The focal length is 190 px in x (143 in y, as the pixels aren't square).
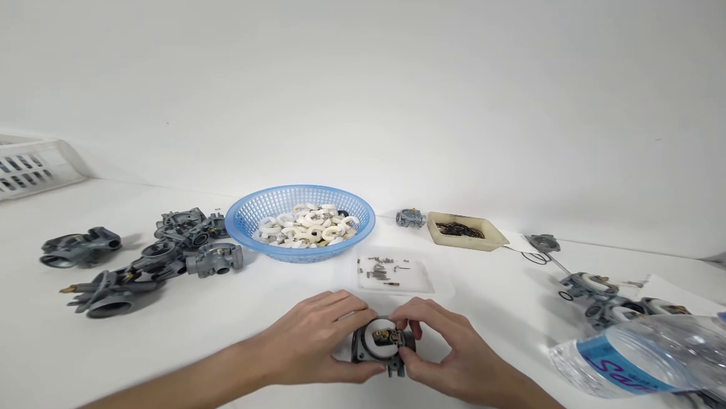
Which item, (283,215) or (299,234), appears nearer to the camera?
(299,234)

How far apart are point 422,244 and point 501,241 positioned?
194mm

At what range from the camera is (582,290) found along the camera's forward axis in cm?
40.5

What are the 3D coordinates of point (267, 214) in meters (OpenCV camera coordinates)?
(-0.230, 0.032, 0.458)

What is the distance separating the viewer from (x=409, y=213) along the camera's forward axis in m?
0.53

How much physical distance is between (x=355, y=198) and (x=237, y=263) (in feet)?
0.95

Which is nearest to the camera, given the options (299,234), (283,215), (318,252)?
(318,252)

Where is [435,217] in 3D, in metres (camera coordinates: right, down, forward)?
(0.212, 0.048, 0.572)

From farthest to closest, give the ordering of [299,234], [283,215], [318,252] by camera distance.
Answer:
[283,215], [299,234], [318,252]

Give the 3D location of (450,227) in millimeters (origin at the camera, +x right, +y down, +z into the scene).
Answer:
(246, 88, 559)

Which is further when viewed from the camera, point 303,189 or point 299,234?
point 303,189

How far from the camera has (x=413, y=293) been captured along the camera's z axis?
35.4cm

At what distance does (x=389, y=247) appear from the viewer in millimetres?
461

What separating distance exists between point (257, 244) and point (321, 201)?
0.24 meters

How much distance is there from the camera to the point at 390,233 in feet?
1.68

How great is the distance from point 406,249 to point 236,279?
35.1cm

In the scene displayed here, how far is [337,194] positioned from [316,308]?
1.107ft

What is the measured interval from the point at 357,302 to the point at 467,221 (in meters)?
0.47

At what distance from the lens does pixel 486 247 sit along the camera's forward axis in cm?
49.4

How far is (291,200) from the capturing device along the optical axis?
0.50 meters

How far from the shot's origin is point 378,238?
0.48m

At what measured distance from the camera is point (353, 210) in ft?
1.60
